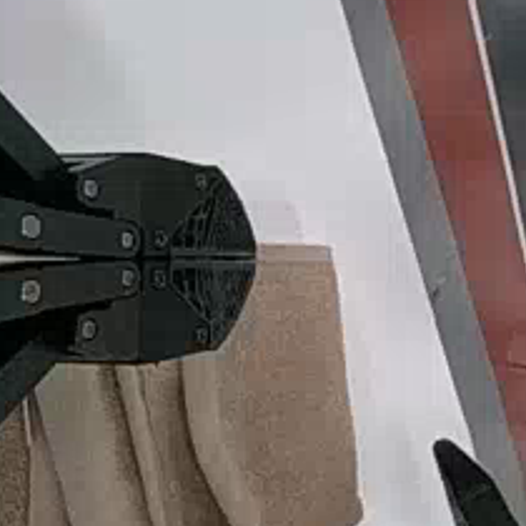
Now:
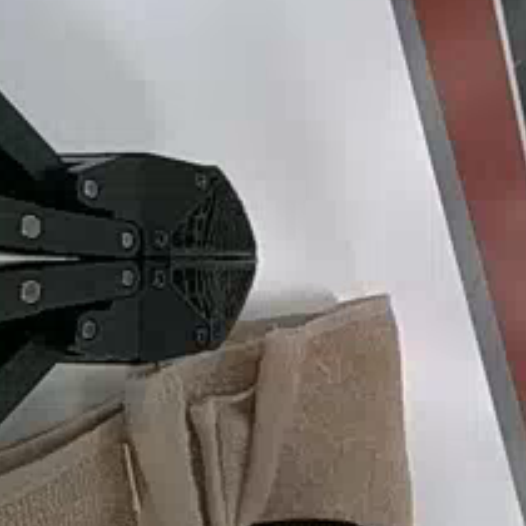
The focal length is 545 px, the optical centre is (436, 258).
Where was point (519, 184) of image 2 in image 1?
[492, 160]
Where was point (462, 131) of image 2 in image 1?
[432, 107]
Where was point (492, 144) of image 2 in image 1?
[463, 120]
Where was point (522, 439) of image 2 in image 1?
[499, 414]
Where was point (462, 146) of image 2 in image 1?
[432, 122]
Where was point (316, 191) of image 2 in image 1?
[245, 154]
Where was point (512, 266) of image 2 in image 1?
[486, 243]
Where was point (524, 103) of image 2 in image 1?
[496, 79]
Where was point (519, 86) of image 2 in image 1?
[490, 61]
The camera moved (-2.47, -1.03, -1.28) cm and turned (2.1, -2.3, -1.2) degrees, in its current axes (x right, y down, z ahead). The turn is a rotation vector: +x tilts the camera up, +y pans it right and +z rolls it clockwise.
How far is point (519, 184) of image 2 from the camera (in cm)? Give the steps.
Match in image 1: (492, 160)
Lens distortion: small
Without the rotation = (492, 160) rotated by (-2.1, 2.3, 1.2) degrees = (516, 181)
Disparity in x = 516 − 519 = -3 px, too small to triangulate
Depth by eye ≈ 306.9 cm
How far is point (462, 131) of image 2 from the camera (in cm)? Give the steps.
Match in image 1: (432, 107)
Lens distortion: small
Without the rotation = (432, 107) rotated by (-2.1, 2.3, 1.2) degrees = (457, 128)
Disparity in x = 457 − 462 = -5 px, too small to triangulate
Depth by eye ≈ 241.6 cm
